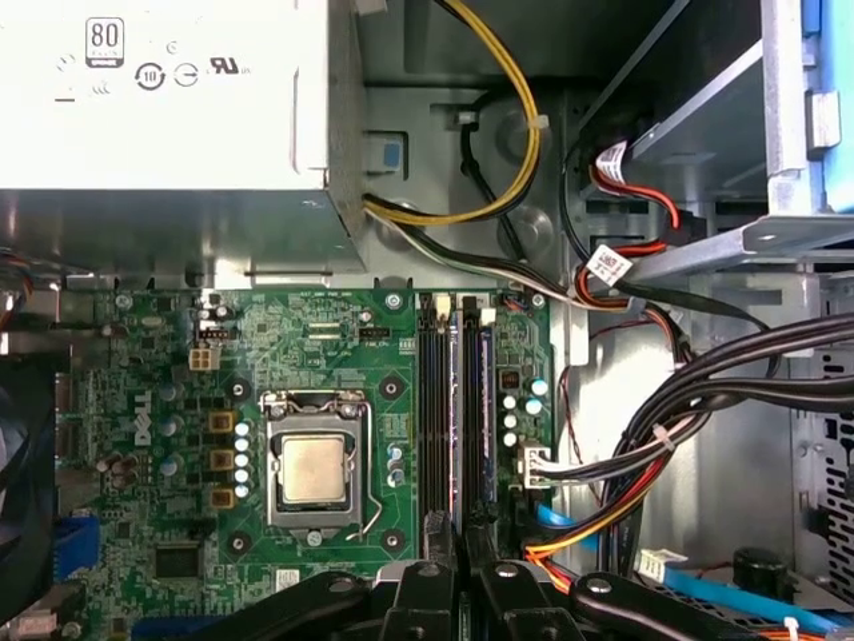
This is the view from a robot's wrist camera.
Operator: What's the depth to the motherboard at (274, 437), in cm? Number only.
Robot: 25.5
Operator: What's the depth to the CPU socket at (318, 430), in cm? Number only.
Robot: 25.6
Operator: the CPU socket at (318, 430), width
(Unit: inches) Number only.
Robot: 1.9
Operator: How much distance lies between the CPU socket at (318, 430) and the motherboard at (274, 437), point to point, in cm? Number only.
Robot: 2.1
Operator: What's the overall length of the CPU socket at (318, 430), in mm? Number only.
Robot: 71
